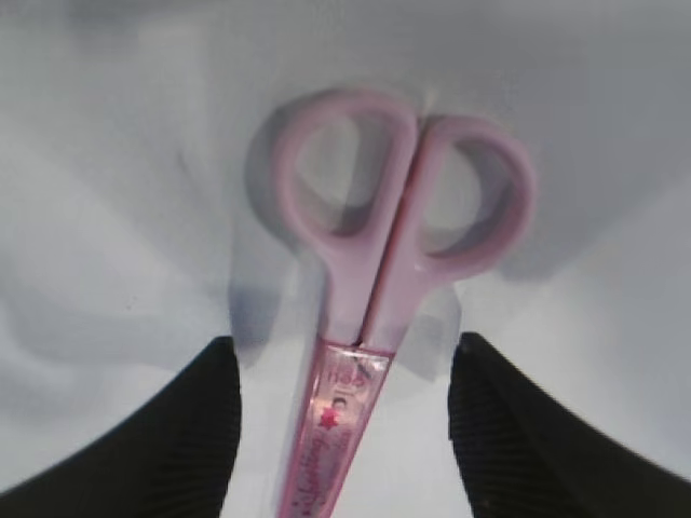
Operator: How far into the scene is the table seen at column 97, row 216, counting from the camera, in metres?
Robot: 0.110 metres
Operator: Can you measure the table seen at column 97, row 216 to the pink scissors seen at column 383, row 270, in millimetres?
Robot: 60 millimetres
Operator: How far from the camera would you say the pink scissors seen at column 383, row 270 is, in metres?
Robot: 0.110 metres
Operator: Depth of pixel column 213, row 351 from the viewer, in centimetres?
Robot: 10.8 centimetres
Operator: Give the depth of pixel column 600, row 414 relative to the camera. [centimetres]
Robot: 13.6 centimetres
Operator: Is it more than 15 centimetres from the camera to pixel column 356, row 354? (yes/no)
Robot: no
